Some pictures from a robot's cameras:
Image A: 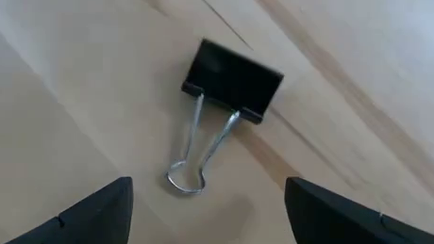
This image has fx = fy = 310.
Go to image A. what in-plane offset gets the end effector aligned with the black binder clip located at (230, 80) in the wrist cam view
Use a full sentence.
Lining up the fingers on the black binder clip located at (230, 80) means moving them 0.3 inches to the right and 1.4 inches up.
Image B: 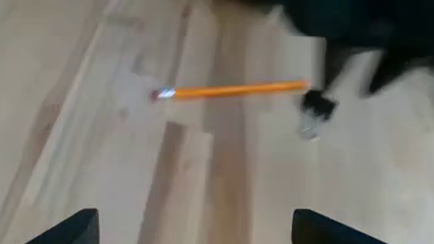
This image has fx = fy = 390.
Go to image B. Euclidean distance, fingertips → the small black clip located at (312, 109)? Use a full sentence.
The straight-line distance between the gripper tips and the small black clip located at (312, 109) is 13.3 inches.
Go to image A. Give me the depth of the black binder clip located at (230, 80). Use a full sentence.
The estimated depth of the black binder clip located at (230, 80) from the camera is 4.4 inches.
